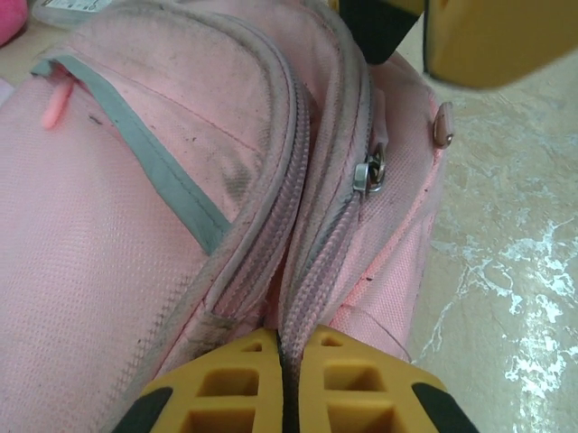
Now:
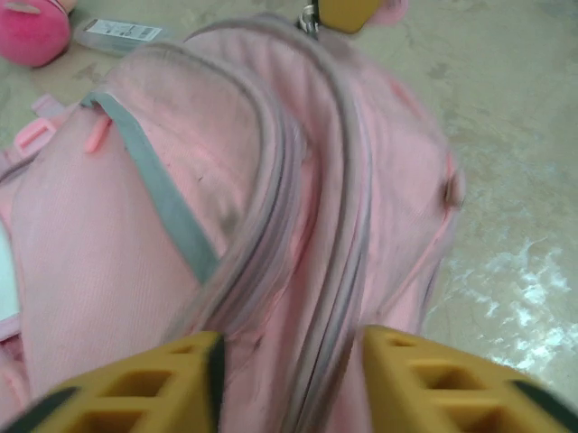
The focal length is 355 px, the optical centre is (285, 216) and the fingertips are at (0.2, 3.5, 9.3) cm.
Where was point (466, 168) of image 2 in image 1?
[477, 143]
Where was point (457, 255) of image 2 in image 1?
[471, 243]
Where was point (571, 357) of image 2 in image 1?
out of view
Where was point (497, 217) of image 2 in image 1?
[514, 199]
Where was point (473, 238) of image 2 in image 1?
[489, 223]
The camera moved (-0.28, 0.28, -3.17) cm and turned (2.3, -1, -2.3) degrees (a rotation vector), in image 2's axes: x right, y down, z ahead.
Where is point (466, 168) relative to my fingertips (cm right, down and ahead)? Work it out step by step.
In image 1: (477, 143)
Lens distortion: small
With the camera's turn undone = (477, 143) rotated by (-2.3, 1, 2.3) degrees = (486, 165)
Disparity in x = 486 − 466 = 20 px
Pixels from centre = 486 − 285 = 201 px
Depth = (focal length × move right − pixels from centre × move ahead) ÷ disparity = (355 × (-0.28) − 201 × (-3.17)) ÷ 20 = (-99.4 − (-637.17)) ÷ 20 = 537.77 ÷ 20 = 26.9 cm
Right of the camera = (x − centre x) × depth ÷ focal length = (466 − 285) × 26.9 ÷ 355 = 13.7 cm
Down from the camera = (y − centre y) × depth ÷ focal length = (168 − 216) × 26.9 ÷ 355 = -3.6 cm
From the fingertips = (right, down, depth) − fingertips = (13.7, -3.6, 26.9) − (0.2, 3.5, 9.3) = (13.5, -7.1, 17.6) cm
Between the fingers? no
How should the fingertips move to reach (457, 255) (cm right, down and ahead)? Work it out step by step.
In image 1: (471, 243)
Lens distortion: small
With the camera's turn undone = (471, 243) rotated by (-2.3, 1, 2.3) degrees = (478, 265)
Disparity in x = 478 − 457 = 21 px
Pixels from centre = 478 − 285 = 193 px
Depth = (focal length × move right − pixels from centre × move ahead) ÷ disparity = (355 × (-0.28) − 193 × (-3.17)) ÷ 21 = (-99.4 − (-611.81)) ÷ 21 = 512.41 ÷ 21 = 24.4 cm
Right of the camera = (x − centre x) × depth ÷ focal length = (457 − 285) × 24.4 ÷ 355 = 11.8 cm
Down from the camera = (y − centre y) × depth ÷ focal length = (255 − 216) × 24.4 ÷ 355 = 2.7 cm
From the fingertips = (right, down, depth) − fingertips = (11.8, 2.7, 24.4) − (0.2, 3.5, 9.3) = (11.6, -0.8, 15.1) cm
Between the fingers? no
